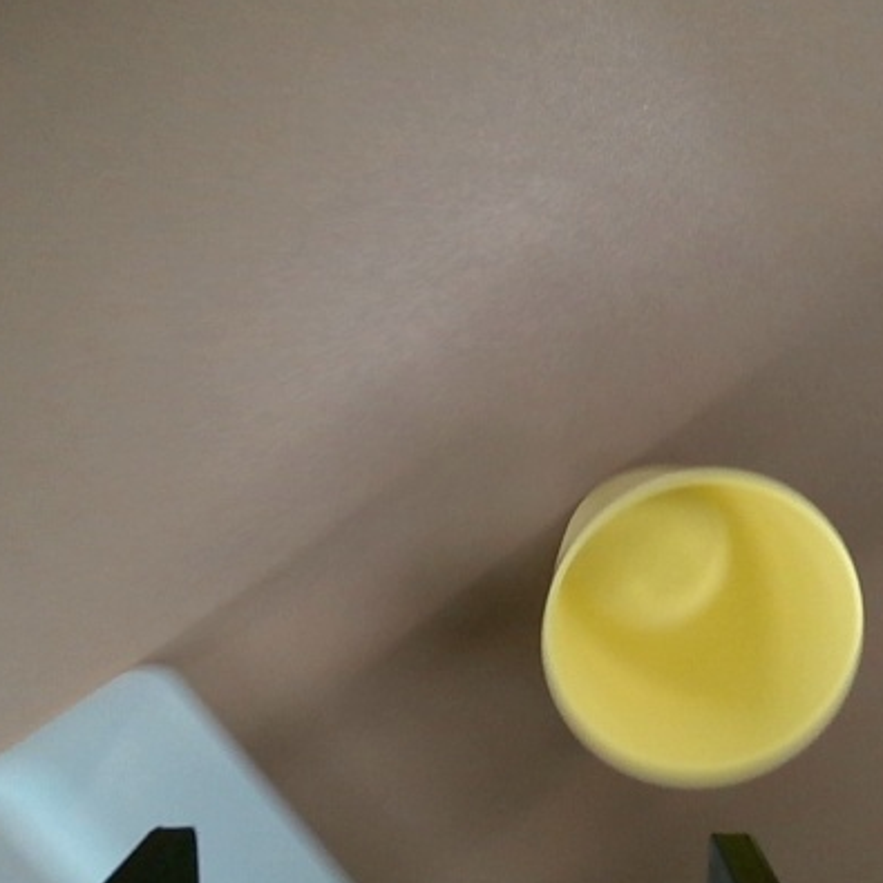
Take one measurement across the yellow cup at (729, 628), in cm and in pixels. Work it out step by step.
Real size ~ 7.8 cm
Endpoints: (542, 628), (863, 628)
Apparent size = 863 - 542 = 321 px
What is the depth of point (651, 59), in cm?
25.8
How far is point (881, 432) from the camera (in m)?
0.281
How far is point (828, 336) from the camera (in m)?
0.275
